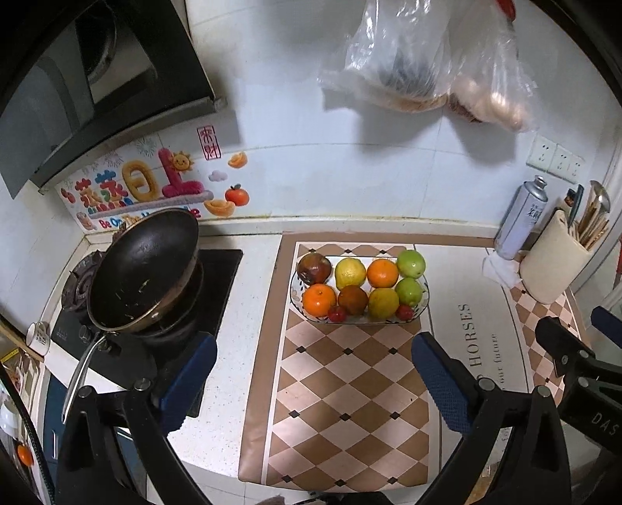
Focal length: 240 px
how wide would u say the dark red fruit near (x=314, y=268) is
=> Approx. 2.5 inches
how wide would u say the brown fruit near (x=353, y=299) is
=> Approx. 2.1 inches
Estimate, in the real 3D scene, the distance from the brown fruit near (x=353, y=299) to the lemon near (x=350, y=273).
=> Approx. 2.2 inches
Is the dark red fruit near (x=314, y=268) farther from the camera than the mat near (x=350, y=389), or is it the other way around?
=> The dark red fruit
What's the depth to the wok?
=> Approx. 18.7 inches
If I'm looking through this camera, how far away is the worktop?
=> Approx. 18.5 inches
